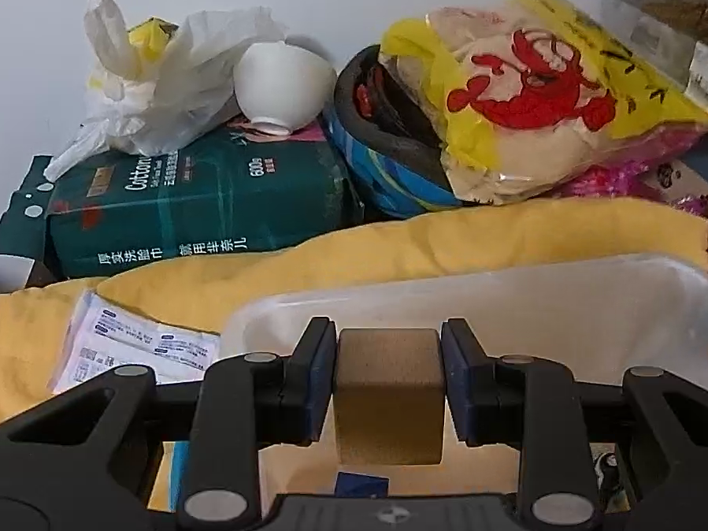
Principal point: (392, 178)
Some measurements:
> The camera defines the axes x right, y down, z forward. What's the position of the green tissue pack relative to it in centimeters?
-15.5, 0.1, 47.2
